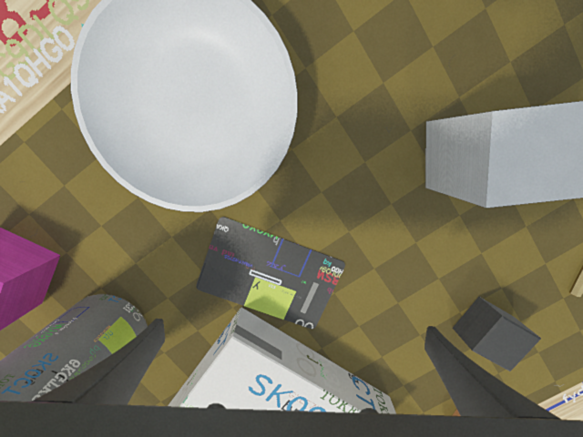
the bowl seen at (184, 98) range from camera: 15.7 centimeters.
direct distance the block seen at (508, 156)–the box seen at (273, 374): 16.3 centimeters.
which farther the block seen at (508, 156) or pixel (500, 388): The block seen at (508, 156).
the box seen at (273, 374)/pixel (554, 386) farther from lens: Pixel (554, 386).
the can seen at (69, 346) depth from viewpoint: 14.3 centimeters.
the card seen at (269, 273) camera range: 18.7 centimeters.
